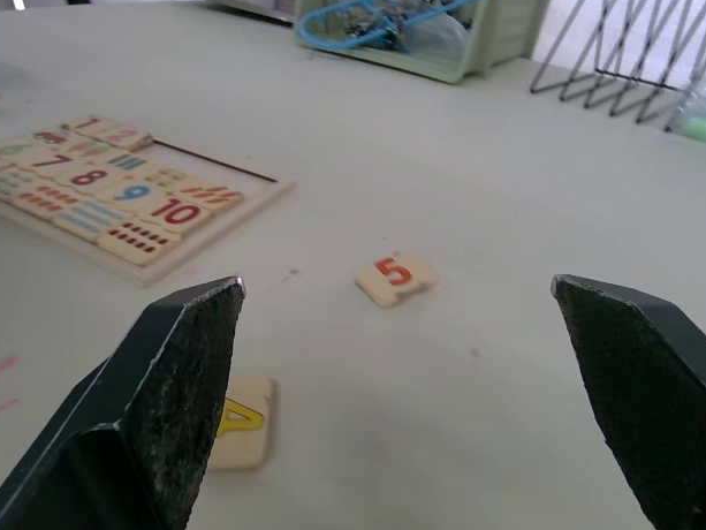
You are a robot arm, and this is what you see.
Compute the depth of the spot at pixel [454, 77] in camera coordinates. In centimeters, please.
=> 50.3cm
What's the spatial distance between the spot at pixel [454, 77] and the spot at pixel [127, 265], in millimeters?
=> 418mm
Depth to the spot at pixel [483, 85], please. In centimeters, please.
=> 51.9cm
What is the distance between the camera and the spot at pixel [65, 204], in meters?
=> 0.254m
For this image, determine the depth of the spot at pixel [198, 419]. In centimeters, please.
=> 7.5cm
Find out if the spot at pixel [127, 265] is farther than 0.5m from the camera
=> no
